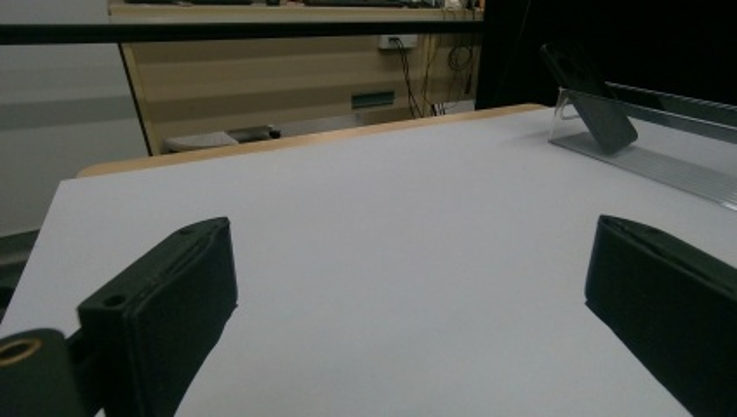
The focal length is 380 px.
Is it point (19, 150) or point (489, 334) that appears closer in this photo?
point (489, 334)

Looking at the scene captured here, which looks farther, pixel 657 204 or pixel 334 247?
pixel 657 204

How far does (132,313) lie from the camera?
0.186 feet

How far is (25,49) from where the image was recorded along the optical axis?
1052 mm

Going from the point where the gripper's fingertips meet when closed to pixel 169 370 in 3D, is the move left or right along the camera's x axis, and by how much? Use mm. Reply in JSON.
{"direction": "left", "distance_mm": 45}

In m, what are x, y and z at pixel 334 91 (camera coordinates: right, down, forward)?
(-0.139, -0.488, 1.576)

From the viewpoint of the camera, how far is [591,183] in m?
0.40

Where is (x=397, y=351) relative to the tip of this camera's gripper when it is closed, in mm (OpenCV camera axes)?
(5, 71, 90)

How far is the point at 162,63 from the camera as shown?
4.086 ft

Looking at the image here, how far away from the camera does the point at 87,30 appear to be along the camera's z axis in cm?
86.5

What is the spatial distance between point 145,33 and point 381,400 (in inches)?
41.79

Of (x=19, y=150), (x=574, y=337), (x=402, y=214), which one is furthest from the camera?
(x=19, y=150)

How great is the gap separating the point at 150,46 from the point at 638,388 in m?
1.46

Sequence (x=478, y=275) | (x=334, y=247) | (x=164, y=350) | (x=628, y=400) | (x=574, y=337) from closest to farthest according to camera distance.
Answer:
(x=164, y=350), (x=628, y=400), (x=574, y=337), (x=478, y=275), (x=334, y=247)

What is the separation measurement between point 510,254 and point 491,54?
1.46 meters

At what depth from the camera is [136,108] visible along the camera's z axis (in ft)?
4.10

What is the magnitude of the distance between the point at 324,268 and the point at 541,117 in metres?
0.52

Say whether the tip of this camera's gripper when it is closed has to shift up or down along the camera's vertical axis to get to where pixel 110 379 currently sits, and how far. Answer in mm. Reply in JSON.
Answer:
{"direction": "down", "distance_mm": 20}

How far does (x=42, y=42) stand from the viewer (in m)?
0.84

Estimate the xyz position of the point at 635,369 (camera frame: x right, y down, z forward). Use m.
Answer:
(0.140, 0.085, 0.196)

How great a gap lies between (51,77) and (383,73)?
1.16 metres

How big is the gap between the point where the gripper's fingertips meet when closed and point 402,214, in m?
0.22

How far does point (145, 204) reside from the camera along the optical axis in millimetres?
337

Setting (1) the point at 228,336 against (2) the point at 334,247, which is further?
(2) the point at 334,247

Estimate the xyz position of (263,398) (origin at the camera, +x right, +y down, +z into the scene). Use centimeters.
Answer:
(-5.0, 9.1, 17.7)

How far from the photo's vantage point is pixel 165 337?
64mm

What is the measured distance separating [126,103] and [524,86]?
1472 millimetres
